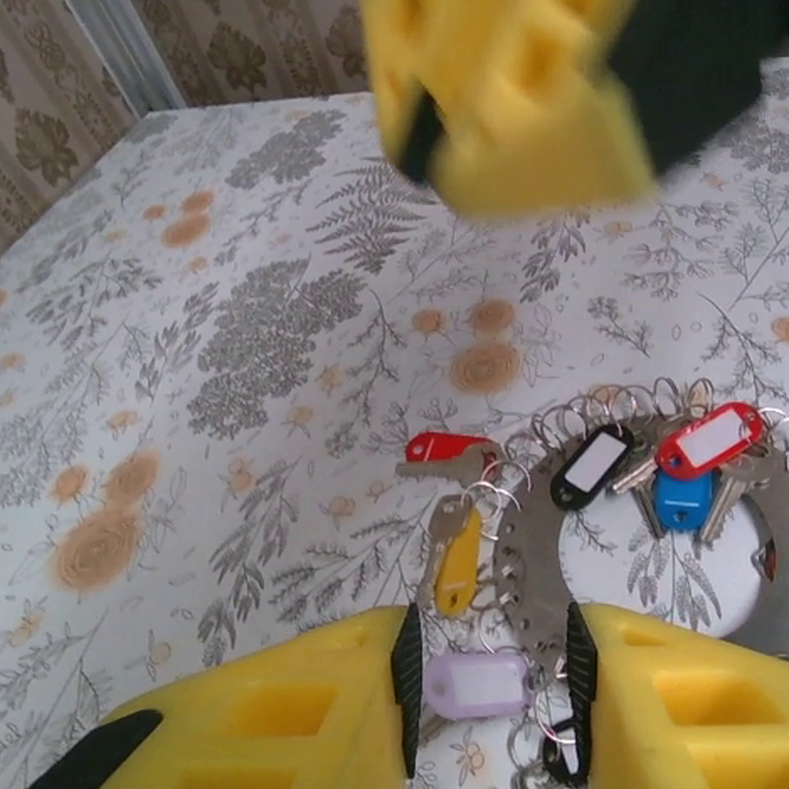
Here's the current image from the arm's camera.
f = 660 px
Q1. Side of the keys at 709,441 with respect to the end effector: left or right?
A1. Right

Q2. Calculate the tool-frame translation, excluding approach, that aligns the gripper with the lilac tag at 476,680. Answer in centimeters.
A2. Left by 0.4 cm / down by 13.8 cm

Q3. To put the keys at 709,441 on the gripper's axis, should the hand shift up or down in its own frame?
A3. Down

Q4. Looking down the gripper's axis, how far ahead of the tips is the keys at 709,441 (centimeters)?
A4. 18.2 cm

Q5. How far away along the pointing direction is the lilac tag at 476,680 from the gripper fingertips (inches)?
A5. 4.3 in

